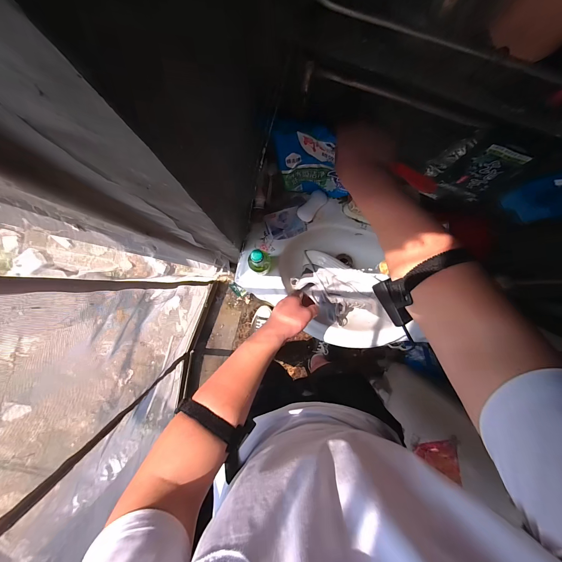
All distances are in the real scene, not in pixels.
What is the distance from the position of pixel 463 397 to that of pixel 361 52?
0.334m

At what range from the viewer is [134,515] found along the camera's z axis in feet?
0.851

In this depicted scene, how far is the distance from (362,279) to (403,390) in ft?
2.676

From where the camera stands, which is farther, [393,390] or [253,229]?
[393,390]

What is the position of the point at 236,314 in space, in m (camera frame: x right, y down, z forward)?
(-0.229, 0.171, 1.347)

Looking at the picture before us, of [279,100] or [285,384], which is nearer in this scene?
[279,100]

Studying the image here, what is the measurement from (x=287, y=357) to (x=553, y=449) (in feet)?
4.057

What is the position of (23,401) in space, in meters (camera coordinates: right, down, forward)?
(-1.434, 0.672, 1.452)

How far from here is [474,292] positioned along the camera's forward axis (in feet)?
0.864

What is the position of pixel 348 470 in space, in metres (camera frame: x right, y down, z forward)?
(0.072, 0.204, 0.282)

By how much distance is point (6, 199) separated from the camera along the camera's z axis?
0.717ft

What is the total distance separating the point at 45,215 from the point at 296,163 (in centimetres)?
45.1

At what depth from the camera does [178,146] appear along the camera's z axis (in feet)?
0.727

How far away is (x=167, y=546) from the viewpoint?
24.0 centimetres

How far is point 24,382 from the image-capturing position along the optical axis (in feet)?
4.860

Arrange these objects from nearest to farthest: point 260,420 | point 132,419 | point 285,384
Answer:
point 260,420 < point 285,384 < point 132,419

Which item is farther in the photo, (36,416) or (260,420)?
(36,416)

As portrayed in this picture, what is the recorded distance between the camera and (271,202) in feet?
2.142

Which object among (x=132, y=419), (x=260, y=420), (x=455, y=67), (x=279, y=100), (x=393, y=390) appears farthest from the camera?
(x=132, y=419)

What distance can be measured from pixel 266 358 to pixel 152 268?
1227mm

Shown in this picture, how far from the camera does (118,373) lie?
4.714 feet

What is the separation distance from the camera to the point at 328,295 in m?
0.653

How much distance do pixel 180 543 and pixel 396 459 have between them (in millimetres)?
237
